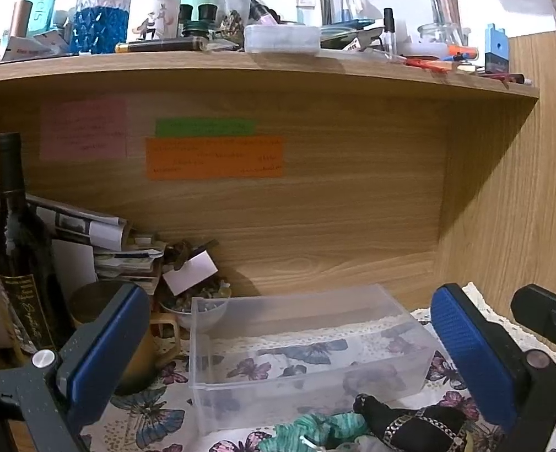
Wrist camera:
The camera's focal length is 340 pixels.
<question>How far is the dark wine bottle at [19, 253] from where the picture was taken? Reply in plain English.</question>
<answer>It's about 247 mm away.</answer>
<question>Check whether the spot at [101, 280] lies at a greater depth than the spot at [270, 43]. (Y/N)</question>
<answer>Y</answer>
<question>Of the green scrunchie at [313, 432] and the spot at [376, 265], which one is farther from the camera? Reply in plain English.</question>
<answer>I think the spot at [376, 265].</answer>
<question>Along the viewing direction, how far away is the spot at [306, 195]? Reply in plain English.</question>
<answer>About 532 mm from the camera.</answer>
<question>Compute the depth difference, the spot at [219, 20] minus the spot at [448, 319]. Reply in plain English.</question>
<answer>222 mm more distance.</answer>
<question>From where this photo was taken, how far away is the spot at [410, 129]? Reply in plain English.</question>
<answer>I'd say 539 mm.</answer>
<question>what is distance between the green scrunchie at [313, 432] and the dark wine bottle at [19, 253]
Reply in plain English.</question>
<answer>Around 300 mm, point to point.</answer>
